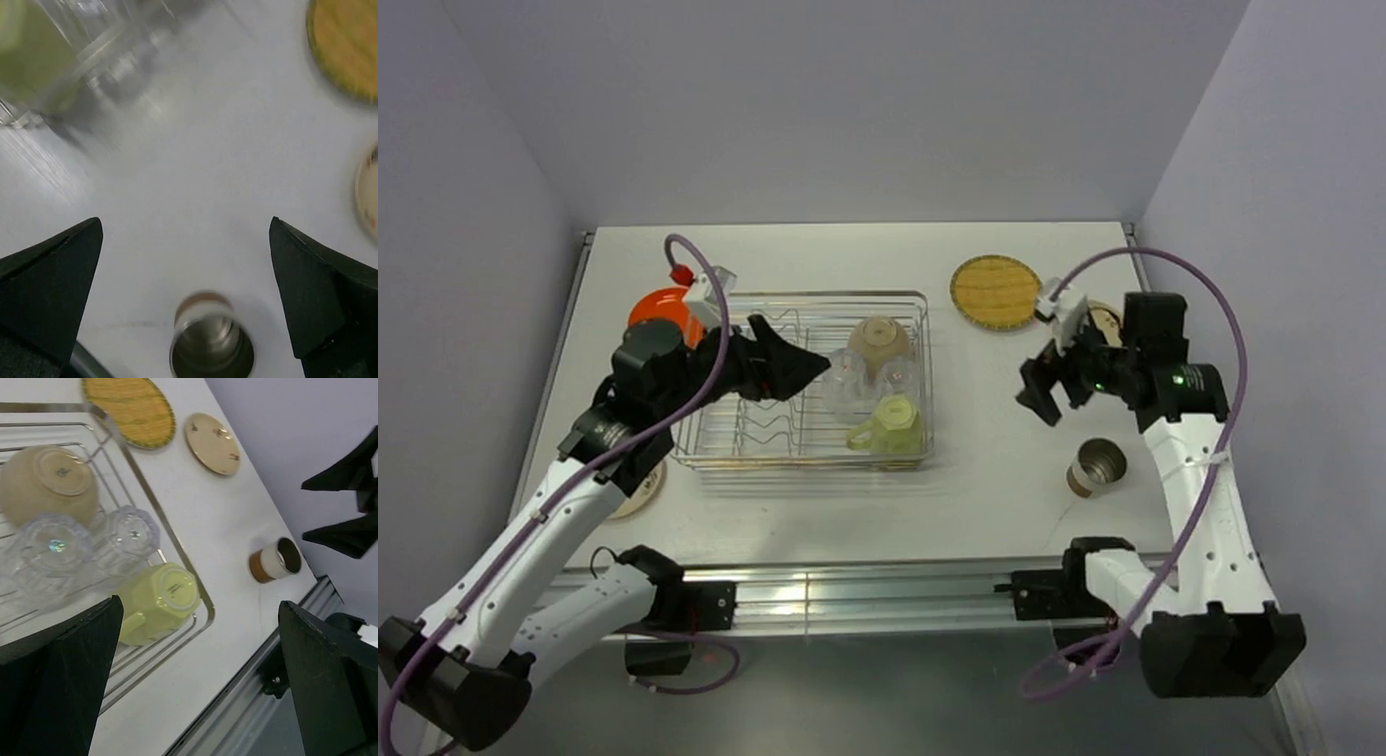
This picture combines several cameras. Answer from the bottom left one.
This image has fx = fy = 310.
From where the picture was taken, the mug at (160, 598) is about 31.6cm away.
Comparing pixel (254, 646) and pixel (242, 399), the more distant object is pixel (242, 399).
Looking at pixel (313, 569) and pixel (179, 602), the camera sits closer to pixel (179, 602).
